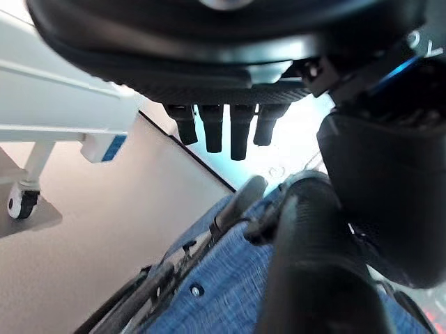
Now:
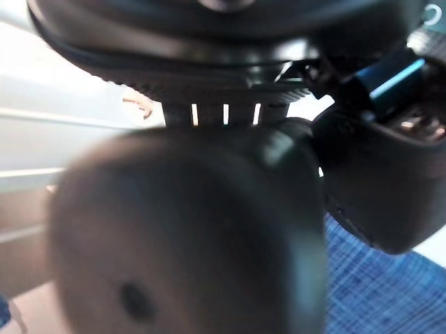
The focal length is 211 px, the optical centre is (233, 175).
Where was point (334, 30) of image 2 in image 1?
on the gripper
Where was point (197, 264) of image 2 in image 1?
out of view
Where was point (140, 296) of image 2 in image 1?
out of view
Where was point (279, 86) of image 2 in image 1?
on the gripper
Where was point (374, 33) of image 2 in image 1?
on the gripper
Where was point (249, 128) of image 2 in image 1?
on the gripper
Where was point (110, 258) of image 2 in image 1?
out of view
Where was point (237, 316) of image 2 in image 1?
out of view
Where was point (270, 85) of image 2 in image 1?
on the gripper
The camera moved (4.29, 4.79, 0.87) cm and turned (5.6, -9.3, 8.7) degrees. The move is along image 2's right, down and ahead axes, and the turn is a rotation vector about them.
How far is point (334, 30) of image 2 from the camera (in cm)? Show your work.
Same point in image 1: it moves with the camera, so can't triangulate
Depth: about 4.3 cm
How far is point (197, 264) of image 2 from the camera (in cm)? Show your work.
Same point in image 1: out of view, so can't triangulate
Depth: about 4.3 cm
